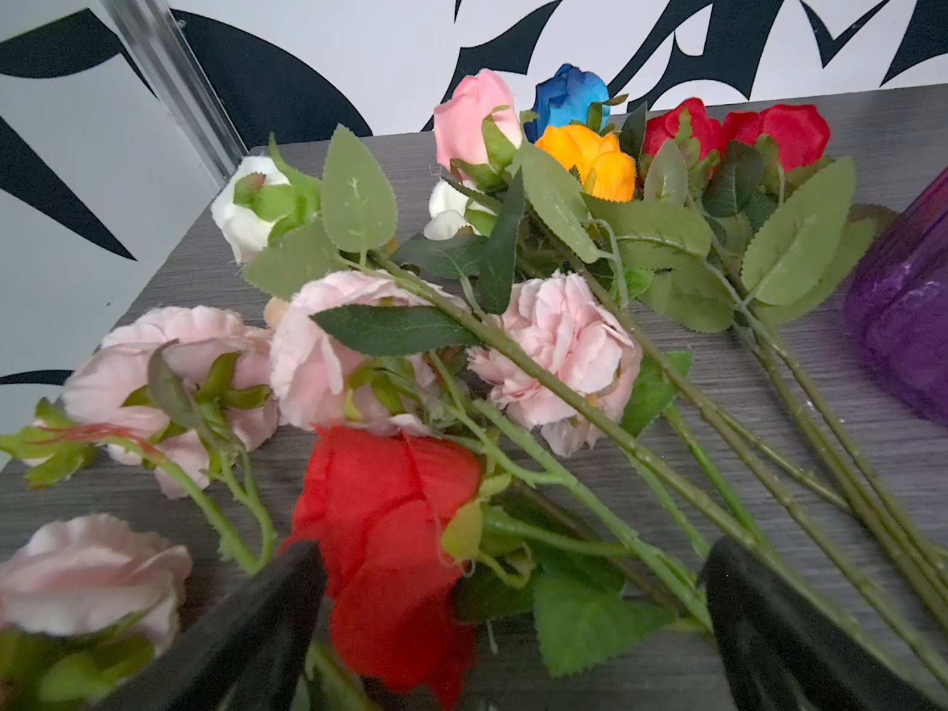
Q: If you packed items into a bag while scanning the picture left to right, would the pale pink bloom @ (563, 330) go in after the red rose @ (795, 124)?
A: no
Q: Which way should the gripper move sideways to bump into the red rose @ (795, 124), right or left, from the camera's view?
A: right
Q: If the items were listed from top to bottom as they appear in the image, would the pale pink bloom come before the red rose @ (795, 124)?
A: no
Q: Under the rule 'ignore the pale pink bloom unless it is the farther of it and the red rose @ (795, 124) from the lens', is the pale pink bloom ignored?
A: yes
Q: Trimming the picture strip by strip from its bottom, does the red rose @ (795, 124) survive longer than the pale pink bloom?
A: yes
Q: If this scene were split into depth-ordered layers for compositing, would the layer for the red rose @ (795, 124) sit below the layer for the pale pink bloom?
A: yes
